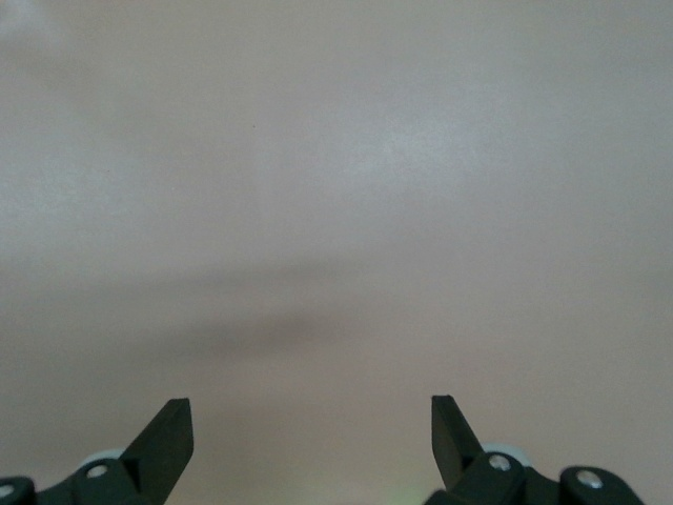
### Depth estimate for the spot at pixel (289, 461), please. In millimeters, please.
683

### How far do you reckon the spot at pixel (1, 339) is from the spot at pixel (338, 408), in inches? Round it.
22

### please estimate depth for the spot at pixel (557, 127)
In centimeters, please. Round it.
60

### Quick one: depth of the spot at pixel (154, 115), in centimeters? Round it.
60

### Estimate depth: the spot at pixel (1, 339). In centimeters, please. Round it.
66

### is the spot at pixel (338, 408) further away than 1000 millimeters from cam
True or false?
False.

